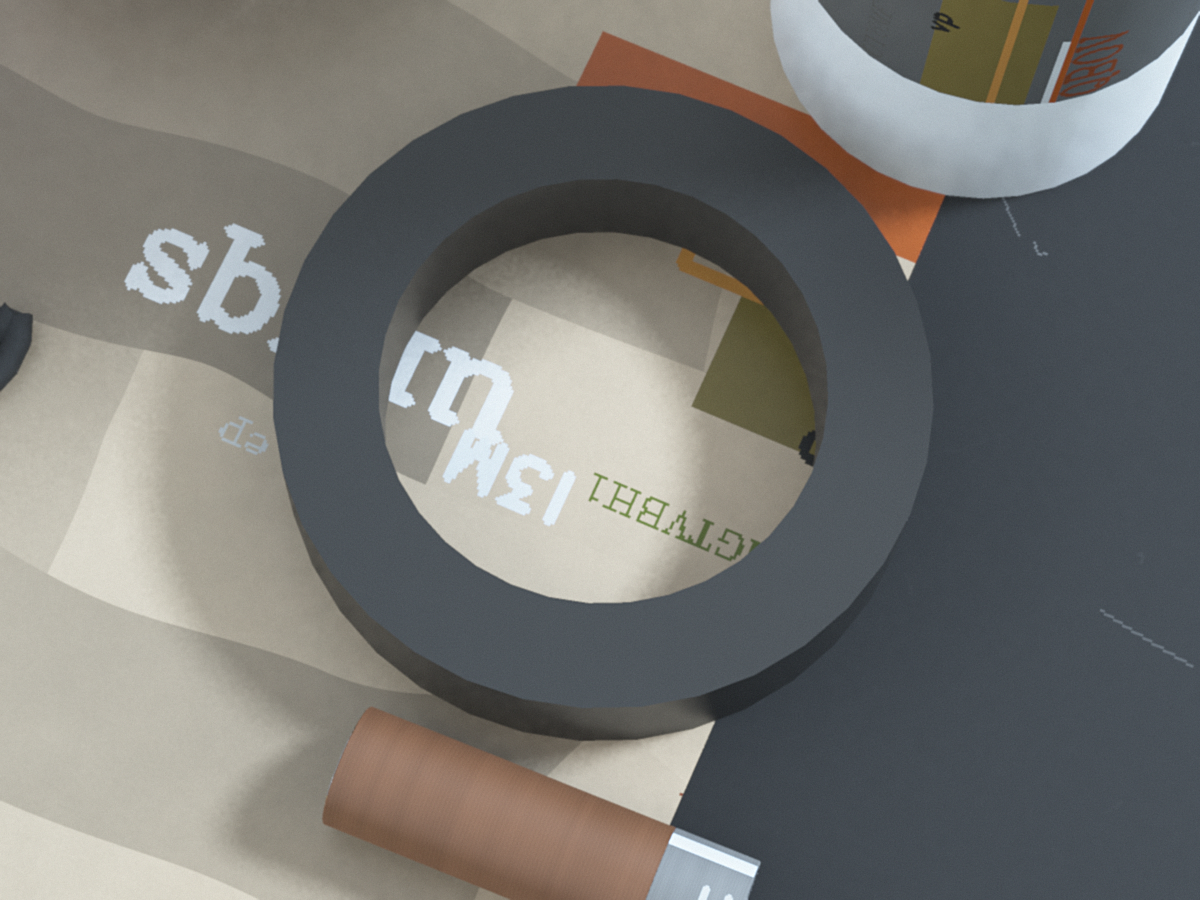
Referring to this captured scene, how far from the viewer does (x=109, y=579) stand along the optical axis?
52.6 centimetres

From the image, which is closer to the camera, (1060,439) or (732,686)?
(732,686)

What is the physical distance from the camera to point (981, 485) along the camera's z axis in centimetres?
53.5

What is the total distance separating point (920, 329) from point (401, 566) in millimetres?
97

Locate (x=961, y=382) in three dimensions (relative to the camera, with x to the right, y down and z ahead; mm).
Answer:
(64, -12, 541)

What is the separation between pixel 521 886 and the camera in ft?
1.623

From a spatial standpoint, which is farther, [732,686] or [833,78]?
[833,78]

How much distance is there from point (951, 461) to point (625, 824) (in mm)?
92

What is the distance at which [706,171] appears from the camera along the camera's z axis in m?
0.527

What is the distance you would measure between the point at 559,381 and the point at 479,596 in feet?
0.177

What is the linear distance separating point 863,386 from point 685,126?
5.6 centimetres

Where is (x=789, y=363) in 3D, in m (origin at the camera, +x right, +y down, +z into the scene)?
(0.034, -0.015, 0.541)

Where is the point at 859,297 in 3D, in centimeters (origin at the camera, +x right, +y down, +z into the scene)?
(4.4, -2.6, 52.0)

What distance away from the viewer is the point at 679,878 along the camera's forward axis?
1.610 ft

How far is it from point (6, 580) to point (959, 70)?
0.184 m

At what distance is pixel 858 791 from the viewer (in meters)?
0.518

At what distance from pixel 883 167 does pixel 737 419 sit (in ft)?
0.179

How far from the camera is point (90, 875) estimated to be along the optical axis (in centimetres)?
51.0

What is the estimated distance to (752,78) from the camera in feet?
1.834

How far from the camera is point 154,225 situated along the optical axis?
0.547 metres
